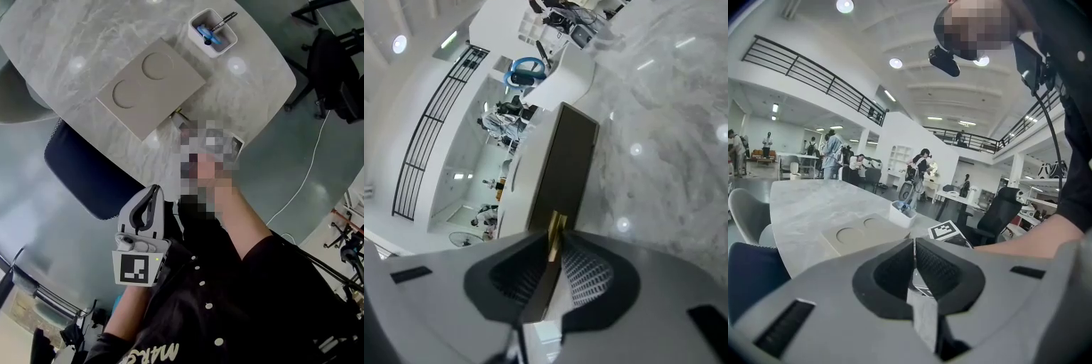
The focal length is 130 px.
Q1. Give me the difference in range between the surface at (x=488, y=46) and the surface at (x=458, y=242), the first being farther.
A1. approx. 0.39 metres

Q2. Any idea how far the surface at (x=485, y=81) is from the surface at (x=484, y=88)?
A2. approx. 0.30 metres

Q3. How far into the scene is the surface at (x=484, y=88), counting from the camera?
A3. approx. 3.68 metres

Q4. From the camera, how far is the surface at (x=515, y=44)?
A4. approx. 2.66 metres

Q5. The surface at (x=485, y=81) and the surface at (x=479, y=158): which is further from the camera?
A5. the surface at (x=479, y=158)

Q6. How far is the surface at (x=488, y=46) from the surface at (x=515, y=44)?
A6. approx. 1.05 metres

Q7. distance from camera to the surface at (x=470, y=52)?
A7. approx. 3.27 metres

